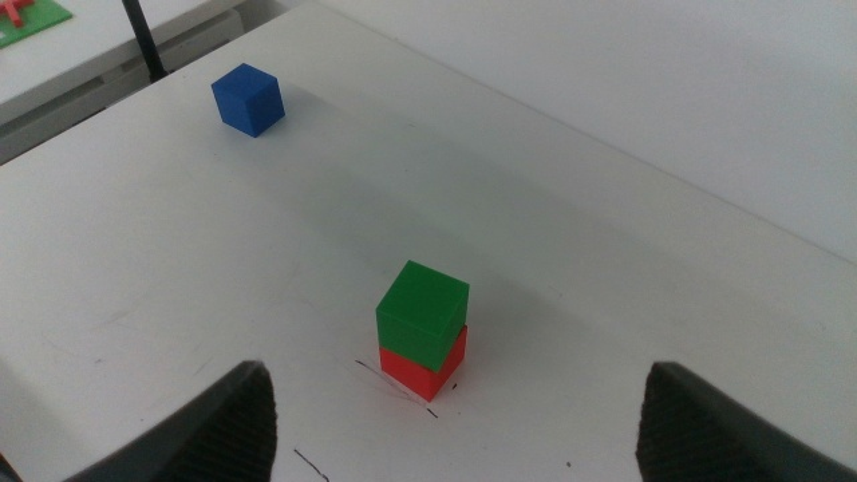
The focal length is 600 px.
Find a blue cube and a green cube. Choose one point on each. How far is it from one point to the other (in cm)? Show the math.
Blue cube: pixel (248, 98), depth ≈ 63.7 cm
Green cube: pixel (421, 312), depth ≈ 41.3 cm
Gap in the image plane ≈ 26.9 cm
Depth gap = 63.7 − 41.3 = 22.4 cm
Distance = √(gap in the image plane² + depth gap²) = √(26.9² + 22.4²) = 35.0 cm
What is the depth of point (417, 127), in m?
0.694
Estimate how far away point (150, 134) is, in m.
0.677
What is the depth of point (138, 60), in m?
0.822
